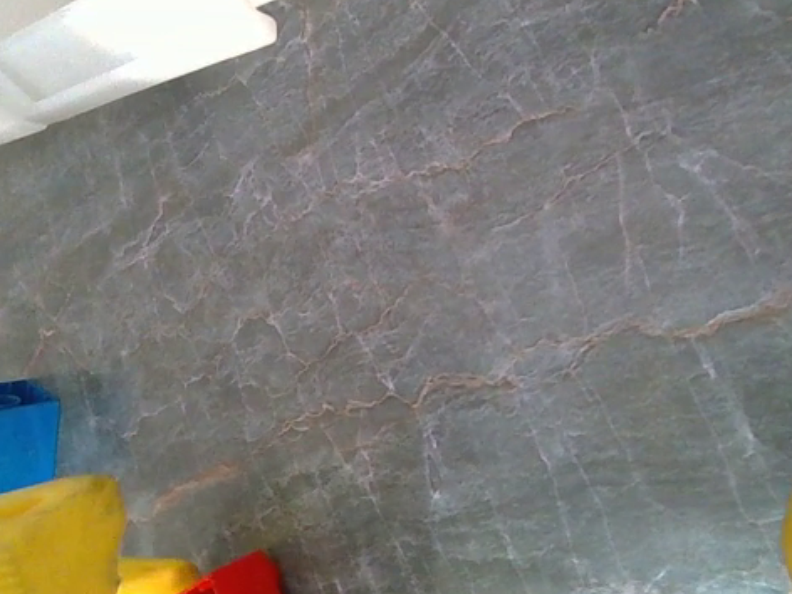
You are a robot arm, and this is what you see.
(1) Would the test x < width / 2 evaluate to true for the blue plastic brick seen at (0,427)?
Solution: yes
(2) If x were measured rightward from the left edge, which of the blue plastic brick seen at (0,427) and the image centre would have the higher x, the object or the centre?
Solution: the centre
